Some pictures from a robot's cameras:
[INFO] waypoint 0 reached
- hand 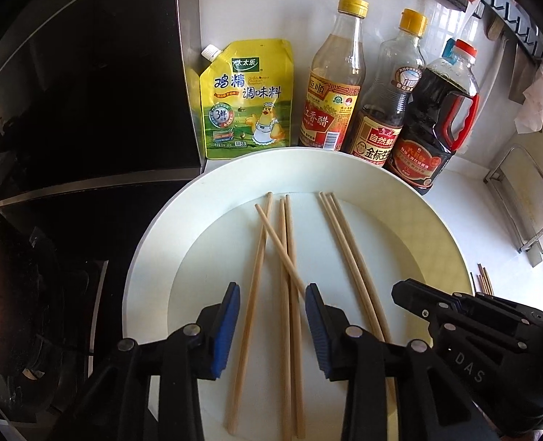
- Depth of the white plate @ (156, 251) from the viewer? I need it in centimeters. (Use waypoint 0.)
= 15.8
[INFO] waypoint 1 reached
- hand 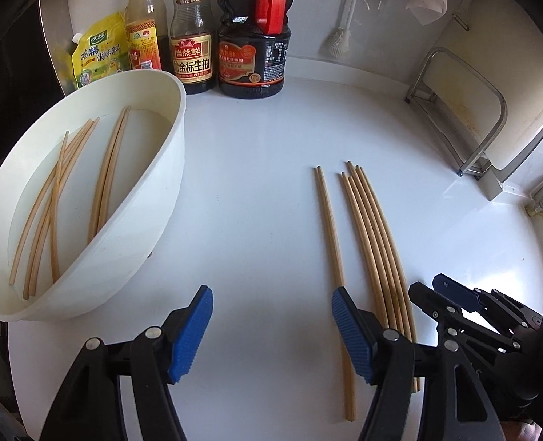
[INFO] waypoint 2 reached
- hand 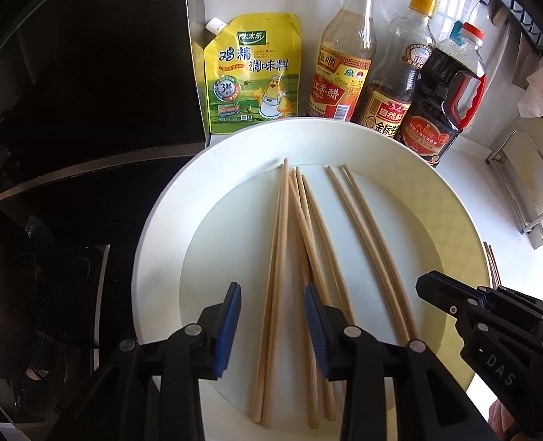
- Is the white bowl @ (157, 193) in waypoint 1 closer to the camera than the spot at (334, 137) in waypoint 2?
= Yes.
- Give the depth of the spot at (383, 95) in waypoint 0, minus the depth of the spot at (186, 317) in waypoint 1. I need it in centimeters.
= 13.1
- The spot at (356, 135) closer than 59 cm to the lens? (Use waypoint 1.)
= Yes.
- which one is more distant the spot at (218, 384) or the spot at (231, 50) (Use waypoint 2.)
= spot at (231, 50)
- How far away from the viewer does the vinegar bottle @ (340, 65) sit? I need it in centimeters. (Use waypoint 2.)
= 19.4
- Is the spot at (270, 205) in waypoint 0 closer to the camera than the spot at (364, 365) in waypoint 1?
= No.
